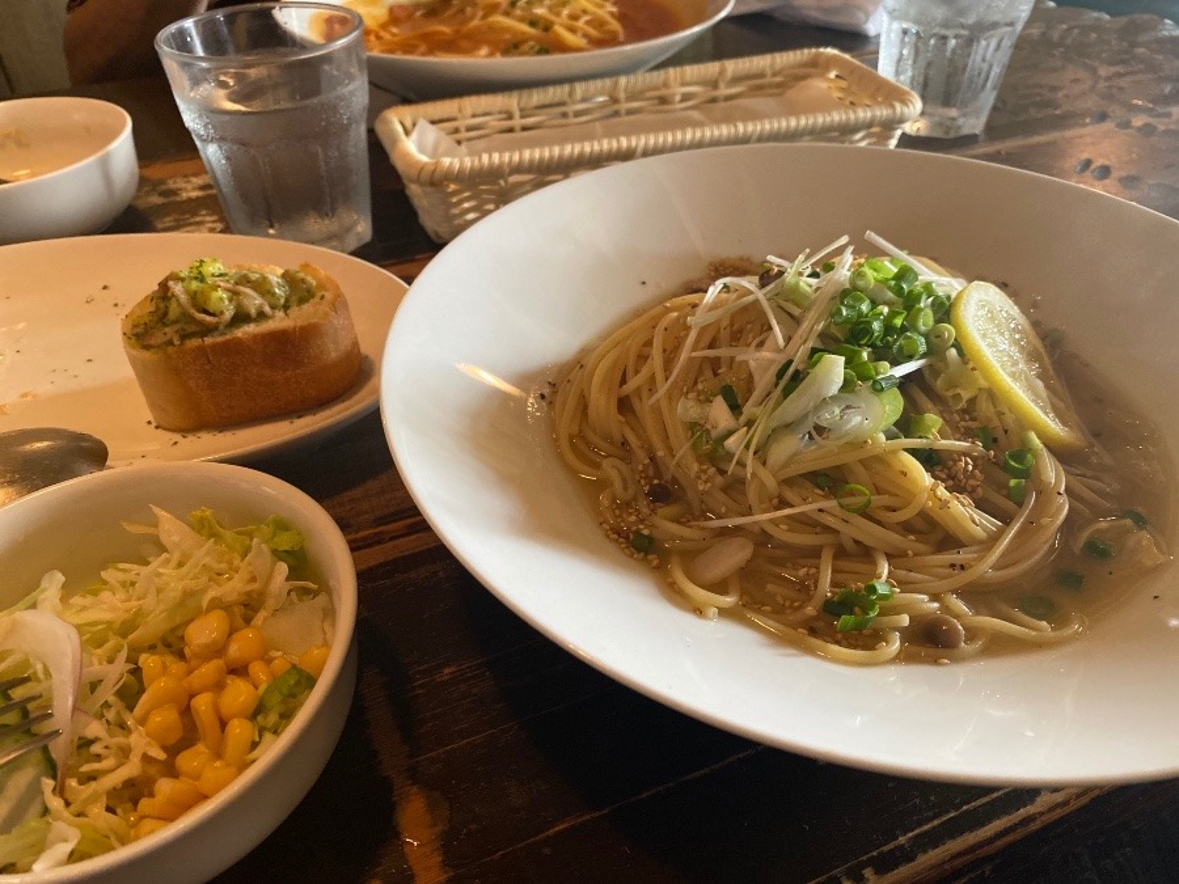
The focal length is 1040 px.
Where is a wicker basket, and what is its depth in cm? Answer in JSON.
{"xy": [616, 104], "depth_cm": 46.9}
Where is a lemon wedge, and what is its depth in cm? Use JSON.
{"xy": [1014, 363], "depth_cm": 31.3}
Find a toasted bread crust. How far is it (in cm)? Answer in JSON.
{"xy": [252, 364], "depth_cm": 31.5}
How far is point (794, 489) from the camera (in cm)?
31.1
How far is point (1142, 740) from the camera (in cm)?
20.6
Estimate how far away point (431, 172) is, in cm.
37.8
